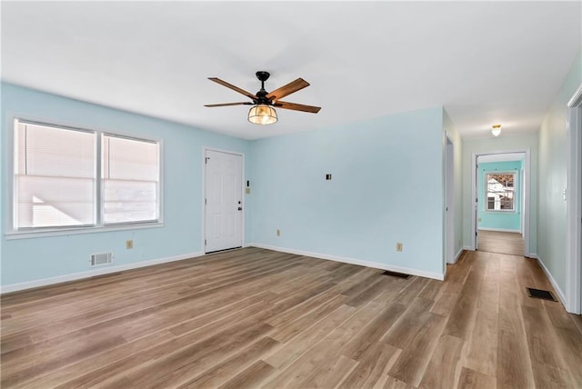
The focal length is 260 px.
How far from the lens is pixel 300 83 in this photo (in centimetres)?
234

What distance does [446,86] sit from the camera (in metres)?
3.11

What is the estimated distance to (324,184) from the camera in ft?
16.6

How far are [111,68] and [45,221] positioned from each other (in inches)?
89.3

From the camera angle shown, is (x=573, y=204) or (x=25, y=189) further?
(x=25, y=189)

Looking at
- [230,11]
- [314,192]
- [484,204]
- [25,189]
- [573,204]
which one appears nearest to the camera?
[230,11]

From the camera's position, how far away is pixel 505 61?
251 cm

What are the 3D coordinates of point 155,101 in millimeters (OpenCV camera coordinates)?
(-1894, -1298, 3666)

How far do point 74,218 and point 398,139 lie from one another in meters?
4.94

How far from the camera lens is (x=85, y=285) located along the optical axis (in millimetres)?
3445

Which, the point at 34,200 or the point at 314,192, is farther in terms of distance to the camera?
the point at 314,192

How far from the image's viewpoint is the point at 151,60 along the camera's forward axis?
2551 millimetres

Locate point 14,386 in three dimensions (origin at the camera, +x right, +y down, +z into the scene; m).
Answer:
(-1.73, 1.20, 1.64)

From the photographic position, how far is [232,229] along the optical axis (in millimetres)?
5910

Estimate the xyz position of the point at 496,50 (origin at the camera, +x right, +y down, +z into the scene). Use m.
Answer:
(1.81, -1.27, 2.32)

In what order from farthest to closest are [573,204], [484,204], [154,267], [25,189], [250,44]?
1. [484,204]
2. [154,267]
3. [25,189]
4. [573,204]
5. [250,44]

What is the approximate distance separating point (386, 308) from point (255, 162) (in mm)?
4324

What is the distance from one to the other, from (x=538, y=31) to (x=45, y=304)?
5.27 metres

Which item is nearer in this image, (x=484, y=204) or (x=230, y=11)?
(x=230, y=11)

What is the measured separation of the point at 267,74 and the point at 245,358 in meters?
2.62

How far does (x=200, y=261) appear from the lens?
480 centimetres

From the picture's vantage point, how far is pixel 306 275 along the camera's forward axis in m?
3.97

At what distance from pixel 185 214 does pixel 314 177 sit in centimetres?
258
